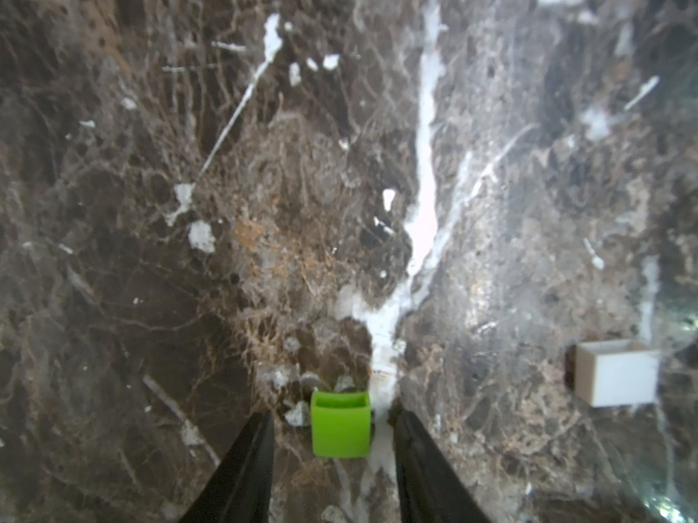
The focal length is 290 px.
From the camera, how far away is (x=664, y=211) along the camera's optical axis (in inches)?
3.55

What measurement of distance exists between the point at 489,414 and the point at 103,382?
129mm

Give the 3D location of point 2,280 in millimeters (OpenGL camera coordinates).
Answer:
(-113, -6, -89)

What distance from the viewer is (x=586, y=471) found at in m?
0.103

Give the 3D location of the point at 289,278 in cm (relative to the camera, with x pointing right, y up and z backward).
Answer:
(-1.9, -0.5, -9.0)

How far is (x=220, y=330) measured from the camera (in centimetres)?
9.3

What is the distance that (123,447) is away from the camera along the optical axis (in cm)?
9.8

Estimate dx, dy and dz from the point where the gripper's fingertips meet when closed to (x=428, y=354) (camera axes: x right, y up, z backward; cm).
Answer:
(3.1, 2.3, 0.0)

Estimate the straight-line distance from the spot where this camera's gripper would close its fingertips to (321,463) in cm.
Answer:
1.6

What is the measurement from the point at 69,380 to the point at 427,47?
150 millimetres

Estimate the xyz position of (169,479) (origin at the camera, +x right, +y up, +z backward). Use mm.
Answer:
(-64, -73, -101)

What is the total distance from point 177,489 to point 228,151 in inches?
4.38

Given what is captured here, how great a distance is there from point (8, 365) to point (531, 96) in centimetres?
18.3

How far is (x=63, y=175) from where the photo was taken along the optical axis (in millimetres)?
84

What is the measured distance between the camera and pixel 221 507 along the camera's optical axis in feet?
0.193

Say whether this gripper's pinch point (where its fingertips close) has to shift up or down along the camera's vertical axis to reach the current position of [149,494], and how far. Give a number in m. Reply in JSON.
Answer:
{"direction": "down", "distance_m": 0.028}

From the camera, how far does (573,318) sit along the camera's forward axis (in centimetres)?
9.5

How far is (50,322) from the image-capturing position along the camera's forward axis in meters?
0.091

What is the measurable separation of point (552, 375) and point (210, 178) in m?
0.121

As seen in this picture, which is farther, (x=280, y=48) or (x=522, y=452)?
(x=522, y=452)

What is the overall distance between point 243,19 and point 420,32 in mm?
49

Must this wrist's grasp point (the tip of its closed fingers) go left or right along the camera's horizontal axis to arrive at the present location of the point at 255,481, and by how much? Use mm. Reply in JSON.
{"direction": "left", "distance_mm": 19}

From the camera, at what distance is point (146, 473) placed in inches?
3.94

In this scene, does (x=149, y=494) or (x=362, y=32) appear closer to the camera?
(x=362, y=32)
